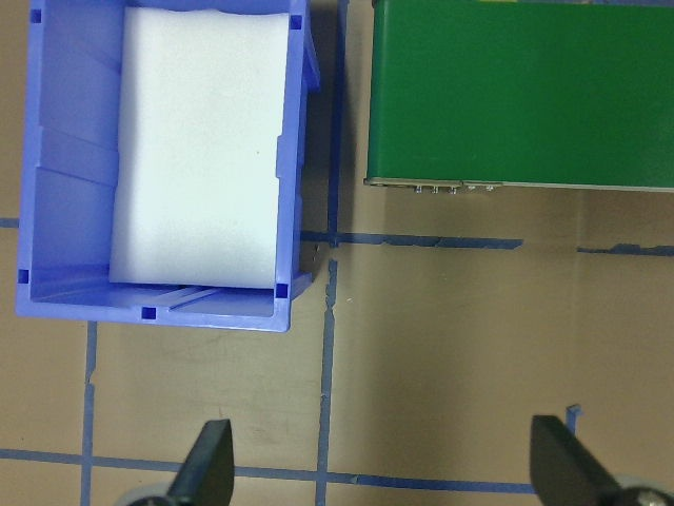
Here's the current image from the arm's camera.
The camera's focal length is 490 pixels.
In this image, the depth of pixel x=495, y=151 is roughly 40 cm.
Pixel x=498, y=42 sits 40 cm from the camera.
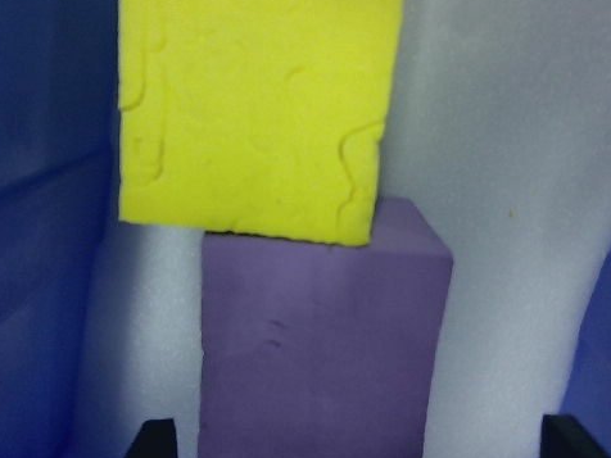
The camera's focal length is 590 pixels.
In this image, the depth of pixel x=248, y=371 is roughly 14 cm.
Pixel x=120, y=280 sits 19 cm from the camera.
